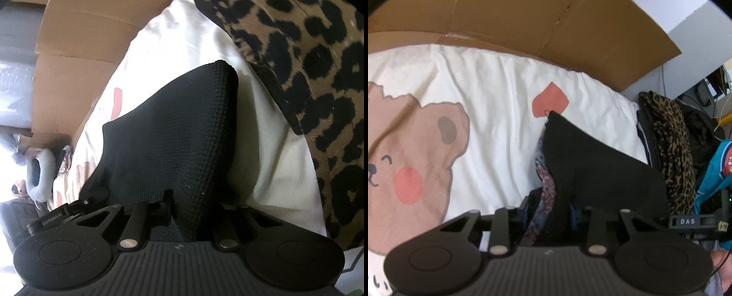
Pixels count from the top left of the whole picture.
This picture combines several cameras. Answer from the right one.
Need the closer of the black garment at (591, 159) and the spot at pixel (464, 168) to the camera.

The spot at pixel (464, 168)

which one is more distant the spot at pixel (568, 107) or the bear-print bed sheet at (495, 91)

The spot at pixel (568, 107)

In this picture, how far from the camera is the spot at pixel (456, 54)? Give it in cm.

19.2 cm

